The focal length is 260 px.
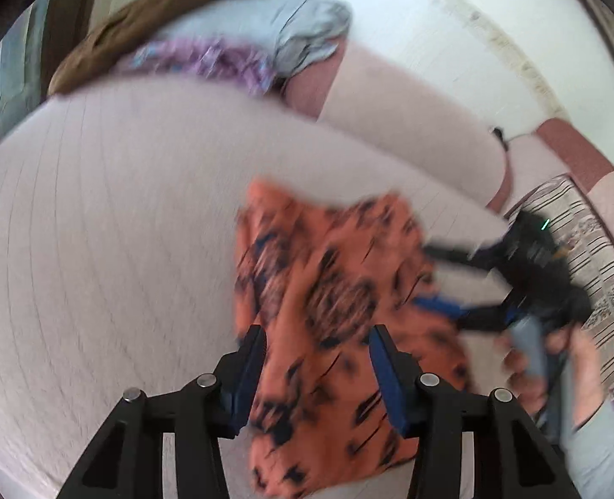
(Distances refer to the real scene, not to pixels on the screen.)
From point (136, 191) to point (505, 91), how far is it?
45.71 inches

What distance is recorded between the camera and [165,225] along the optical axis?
240mm

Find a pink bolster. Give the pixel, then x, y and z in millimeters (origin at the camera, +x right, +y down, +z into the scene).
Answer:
(402, 126), at (245, -324, 594)

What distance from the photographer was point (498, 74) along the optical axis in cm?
59.6

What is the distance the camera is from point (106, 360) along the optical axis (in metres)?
0.146

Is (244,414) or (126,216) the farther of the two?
(126,216)

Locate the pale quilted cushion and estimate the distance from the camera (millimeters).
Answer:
[105, 236], 204 millimeters

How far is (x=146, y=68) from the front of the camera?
36.8 centimetres

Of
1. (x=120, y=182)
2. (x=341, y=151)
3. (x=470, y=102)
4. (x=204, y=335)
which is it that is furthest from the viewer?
(x=470, y=102)

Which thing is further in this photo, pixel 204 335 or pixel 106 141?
pixel 106 141

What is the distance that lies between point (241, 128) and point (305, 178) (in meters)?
0.146

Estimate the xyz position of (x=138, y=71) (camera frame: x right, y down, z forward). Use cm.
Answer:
(-35.8, -38.0, 36.7)

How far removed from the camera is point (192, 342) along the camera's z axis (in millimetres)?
185

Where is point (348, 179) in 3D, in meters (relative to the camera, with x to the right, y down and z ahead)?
(0.066, -0.114, 0.411)

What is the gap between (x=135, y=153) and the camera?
27.7 centimetres

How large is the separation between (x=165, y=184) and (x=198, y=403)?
0.274 m

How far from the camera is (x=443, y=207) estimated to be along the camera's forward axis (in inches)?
19.92

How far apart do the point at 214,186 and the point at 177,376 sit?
0.218 m

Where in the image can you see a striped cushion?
(596,269)

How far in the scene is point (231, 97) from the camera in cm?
44.2
